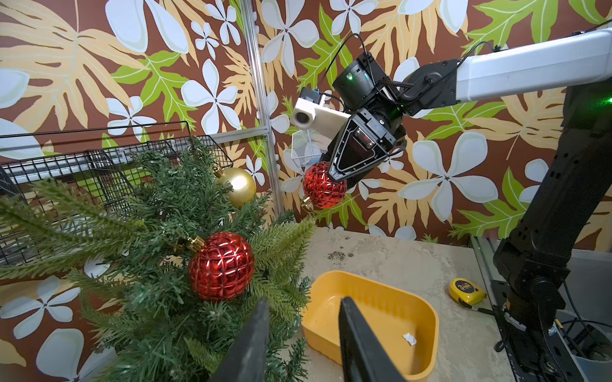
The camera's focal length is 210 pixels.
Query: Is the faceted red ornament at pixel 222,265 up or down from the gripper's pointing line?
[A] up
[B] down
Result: [B]
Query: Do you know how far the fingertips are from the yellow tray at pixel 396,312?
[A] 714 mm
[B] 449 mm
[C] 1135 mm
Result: [B]
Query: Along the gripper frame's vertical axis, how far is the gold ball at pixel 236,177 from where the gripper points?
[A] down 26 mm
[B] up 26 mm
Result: [A]
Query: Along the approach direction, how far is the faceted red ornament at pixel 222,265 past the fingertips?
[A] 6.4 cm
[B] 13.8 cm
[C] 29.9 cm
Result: [A]
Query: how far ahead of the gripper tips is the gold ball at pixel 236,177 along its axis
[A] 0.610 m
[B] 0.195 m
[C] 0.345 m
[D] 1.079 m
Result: [B]
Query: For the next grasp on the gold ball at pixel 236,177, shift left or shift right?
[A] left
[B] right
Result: [A]
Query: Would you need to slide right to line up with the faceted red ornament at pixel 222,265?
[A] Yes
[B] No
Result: [B]
